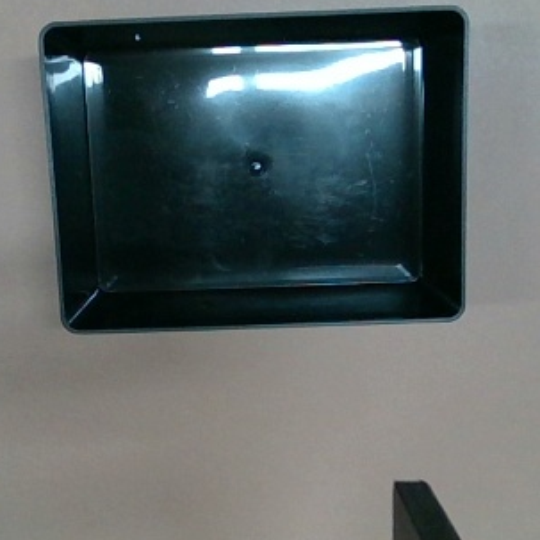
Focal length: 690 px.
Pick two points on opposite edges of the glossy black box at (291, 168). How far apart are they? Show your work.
Real span ~ 32.6 cm
Opposite edges: (51, 178), (465, 162)
Span in pixels = sqrt((465 - 51)**2 + (178 - 162)**2) = 414 px
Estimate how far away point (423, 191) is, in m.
0.625
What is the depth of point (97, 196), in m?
0.638
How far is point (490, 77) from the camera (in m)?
0.613
